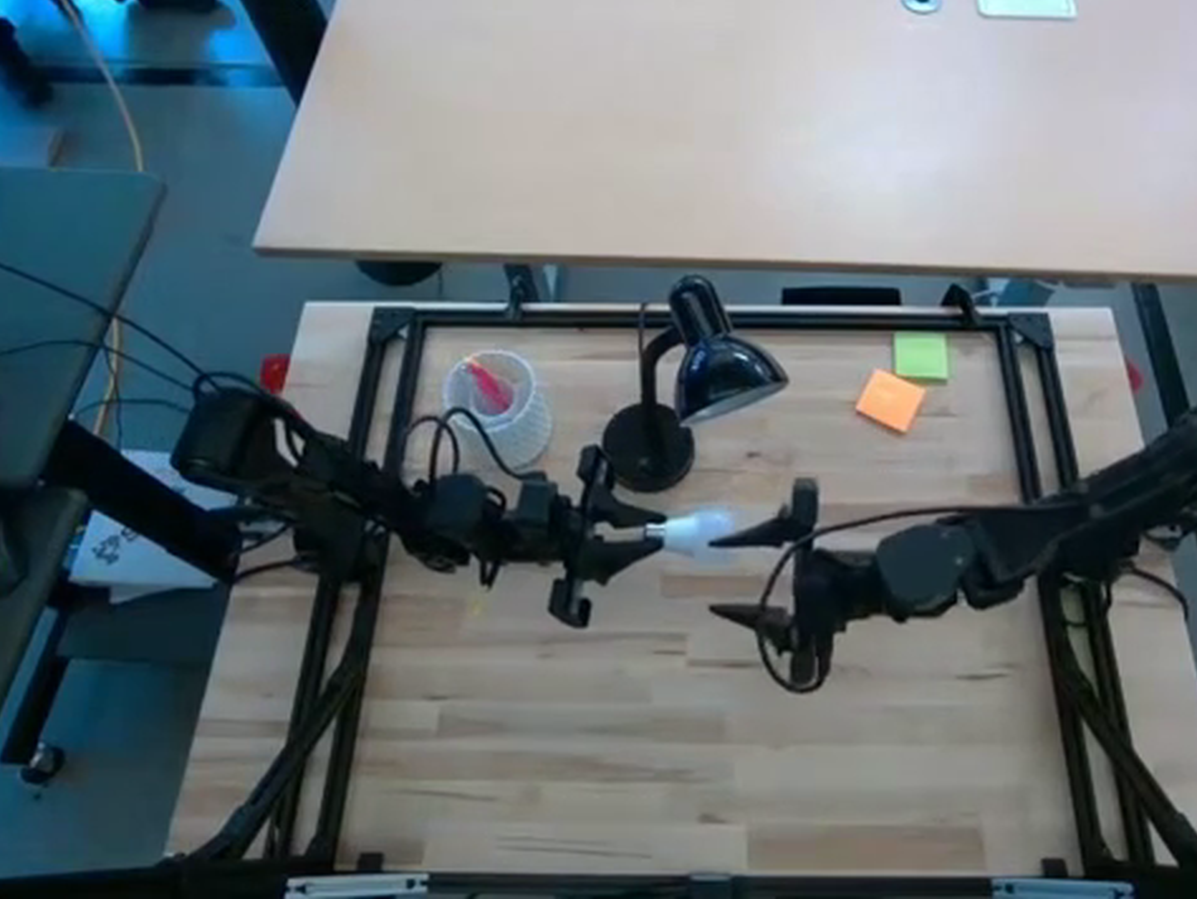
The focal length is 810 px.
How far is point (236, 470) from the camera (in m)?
0.679
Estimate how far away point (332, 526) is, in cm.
89.0
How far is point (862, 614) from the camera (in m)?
0.691
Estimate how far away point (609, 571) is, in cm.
80.8
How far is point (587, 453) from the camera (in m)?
0.826
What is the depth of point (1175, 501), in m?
0.777
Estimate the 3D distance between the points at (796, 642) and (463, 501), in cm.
33.6
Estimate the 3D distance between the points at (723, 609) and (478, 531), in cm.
24.9
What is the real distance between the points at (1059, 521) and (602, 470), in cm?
43.9
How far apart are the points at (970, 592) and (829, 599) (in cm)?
11.8
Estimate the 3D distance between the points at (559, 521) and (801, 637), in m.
0.261
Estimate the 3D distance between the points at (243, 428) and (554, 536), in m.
0.289
